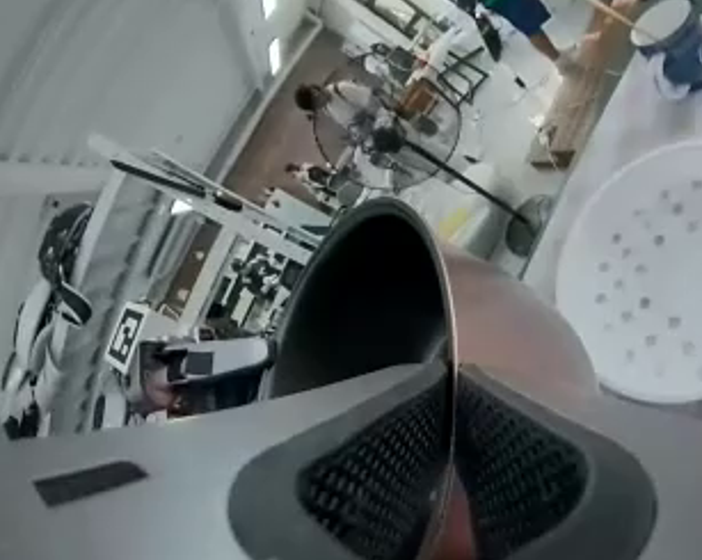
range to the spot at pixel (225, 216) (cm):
118
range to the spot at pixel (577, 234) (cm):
29
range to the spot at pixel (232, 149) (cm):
539
